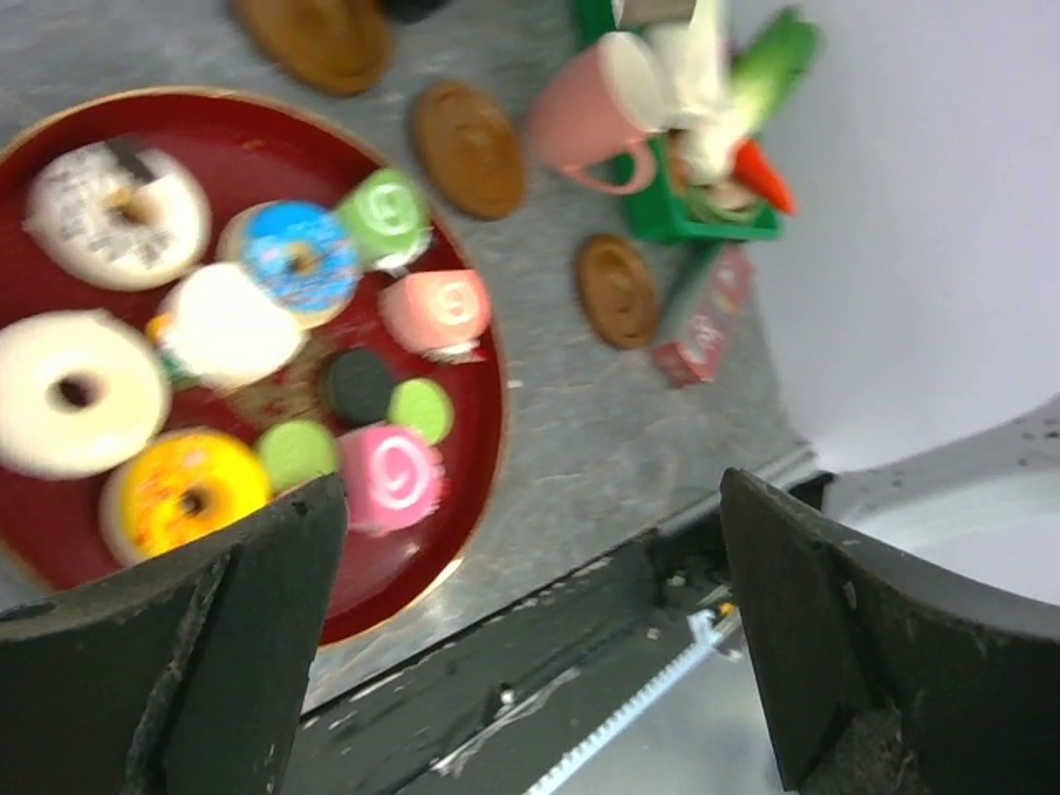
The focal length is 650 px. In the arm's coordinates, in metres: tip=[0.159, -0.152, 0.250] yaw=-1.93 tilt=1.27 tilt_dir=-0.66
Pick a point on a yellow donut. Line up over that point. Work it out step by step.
Yellow donut: at (196, 481)
Going straight down, the gripper lands at: (190, 539)
Gap right in the image ≈ -0.009 m
Gap up in the image ≈ 0.024 m
Image right, in the arm's axes = (cos(yaw), sin(yaw)) = (cos(-1.93), sin(-1.93)) = (-0.352, -0.936)
Image up, in the arm's axes = (-sin(yaw), cos(yaw)) = (0.936, -0.352)
Move = gap right × image right + gap up × image up = -0.009 × (-0.352, -0.936) + 0.024 × (0.936, -0.352) = (0.026, 0.000) m
Goal = tip + move = (0.159, -0.152) + (0.026, 0.000) = (0.185, -0.152) m
Distance to move = √(0.026² + 0.000²) = 0.026 m
Lined up before moving (within 0.02 m)? 0.026 ≥ 0.02, so no
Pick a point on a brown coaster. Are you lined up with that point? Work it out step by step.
Brown coaster: at (466, 139)
Going straight down, the gripper lands at: (190, 539)
Gap right in the image ≈ 0.152 m
Gap up in the image ≈ 0.307 m
Image right, in the arm's axes = (cos(yaw), sin(yaw)) = (cos(-1.93), sin(-1.93)) = (-0.352, -0.936)
Image up, in the arm's axes = (-sin(yaw), cos(yaw)) = (0.936, -0.352)
Move = gap right × image right + gap up × image up = 0.152 × (-0.352, -0.936) + 0.307 × (0.936, -0.352) = (0.234, -0.250) m
Goal = tip + move = (0.159, -0.152) + (0.234, -0.250) = (0.393, -0.402) m
Distance to move = √(0.234² + (-0.250)²) = 0.342 m
Lined up (within 0.02 m)? 0.342 ≥ 0.02, so no
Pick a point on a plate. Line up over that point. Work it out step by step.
Plate: at (255, 149)
Going straight down, the gripper lands at: (190, 539)
Gap right in the image ≈ 0.002 m
Gap up in the image ≈ 0.221 m
Image right, in the arm's axes = (cos(yaw), sin(yaw)) = (cos(-1.93), sin(-1.93)) = (-0.352, -0.936)
Image up, in the arm's axes = (-sin(yaw), cos(yaw)) = (0.936, -0.352)
Move = gap right × image right + gap up × image up = 0.002 × (-0.352, -0.936) + 0.221 × (0.936, -0.352) = (0.206, -0.080) m
Goal = tip + move = (0.159, -0.152) + (0.206, -0.080) = (0.365, -0.232) m
Distance to move = √(0.206² + (-0.080)²) = 0.221 m
Lined up before moving (within 0.02 m)? 0.221 ≥ 0.02, so no
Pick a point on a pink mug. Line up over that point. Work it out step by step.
Pink mug: at (602, 108)
Going straight down, the gripper lands at: (190, 539)
Gap right in the image ≈ 0.222 m
Gap up in the image ≈ 0.330 m
Image right, in the arm's axes = (cos(yaw), sin(yaw)) = (cos(-1.93), sin(-1.93)) = (-0.352, -0.936)
Image up, in the arm's axes = (-sin(yaw), cos(yaw)) = (0.936, -0.352)
Move = gap right × image right + gap up × image up = 0.222 × (-0.352, -0.936) + 0.330 × (0.936, -0.352) = (0.231, -0.324) m
Goal = tip + move = (0.159, -0.152) + (0.231, -0.324) = (0.390, -0.476) m
Distance to move = √(0.231² + (-0.324)²) = 0.398 m
Lined up before moving (within 0.02 m)? 0.398 ≥ 0.02, so no
